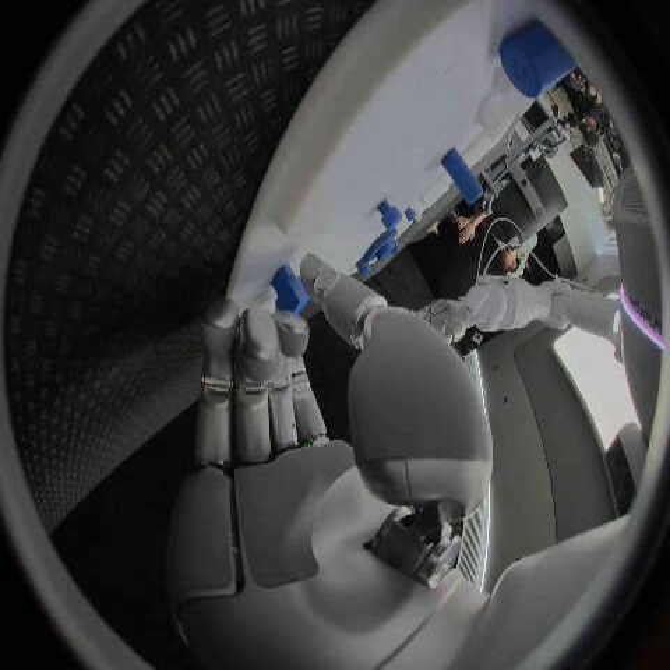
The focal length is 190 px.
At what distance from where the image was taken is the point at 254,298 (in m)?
0.12

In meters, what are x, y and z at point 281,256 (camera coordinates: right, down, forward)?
(-0.028, -0.037, 0.104)

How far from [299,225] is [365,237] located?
0.470ft

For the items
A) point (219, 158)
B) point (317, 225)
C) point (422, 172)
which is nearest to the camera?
point (219, 158)

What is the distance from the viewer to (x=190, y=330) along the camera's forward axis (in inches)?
3.88

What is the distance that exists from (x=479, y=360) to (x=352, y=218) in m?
3.26

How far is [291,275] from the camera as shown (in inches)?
4.64

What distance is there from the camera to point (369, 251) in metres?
0.26

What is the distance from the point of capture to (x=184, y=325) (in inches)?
3.57

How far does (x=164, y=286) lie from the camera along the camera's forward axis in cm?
6.0

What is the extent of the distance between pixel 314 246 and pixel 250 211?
60 mm

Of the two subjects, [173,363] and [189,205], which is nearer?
[189,205]

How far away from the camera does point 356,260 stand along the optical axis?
262mm

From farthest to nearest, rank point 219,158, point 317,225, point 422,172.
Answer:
point 422,172
point 317,225
point 219,158

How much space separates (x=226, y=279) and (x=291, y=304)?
0.04 metres

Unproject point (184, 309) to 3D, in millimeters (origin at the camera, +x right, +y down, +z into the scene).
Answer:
(-76, -11, 81)

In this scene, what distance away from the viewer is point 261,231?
74 millimetres

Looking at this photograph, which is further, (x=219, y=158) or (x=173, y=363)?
(x=173, y=363)

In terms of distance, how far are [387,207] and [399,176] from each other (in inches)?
0.68

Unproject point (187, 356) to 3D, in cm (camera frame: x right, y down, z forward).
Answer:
(-10.7, 1.3, 11.8)

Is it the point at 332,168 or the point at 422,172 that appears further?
the point at 422,172

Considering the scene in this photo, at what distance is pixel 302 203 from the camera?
0.193 feet

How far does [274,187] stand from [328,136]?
2.5 cm
